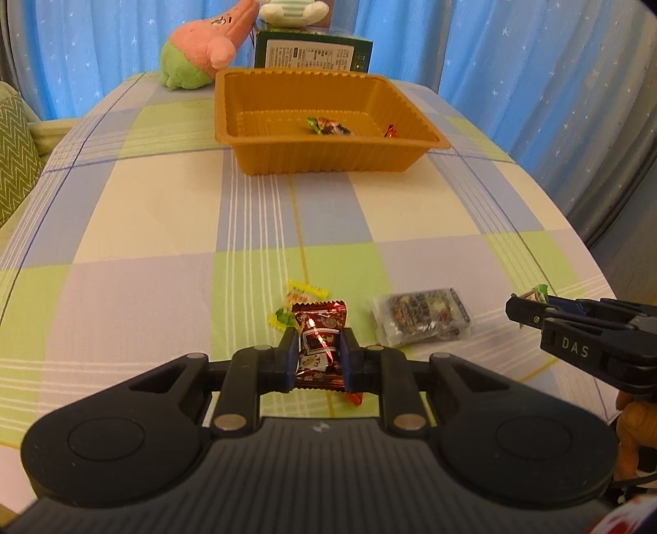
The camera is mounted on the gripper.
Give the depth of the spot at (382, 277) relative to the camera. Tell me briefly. 26.3 centimeters.
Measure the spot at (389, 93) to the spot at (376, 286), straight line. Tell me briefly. ~32.2 centimeters
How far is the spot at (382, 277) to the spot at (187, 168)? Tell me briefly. 24.6 centimeters or so.
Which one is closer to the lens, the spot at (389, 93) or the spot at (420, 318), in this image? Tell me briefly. The spot at (420, 318), by the look of it.
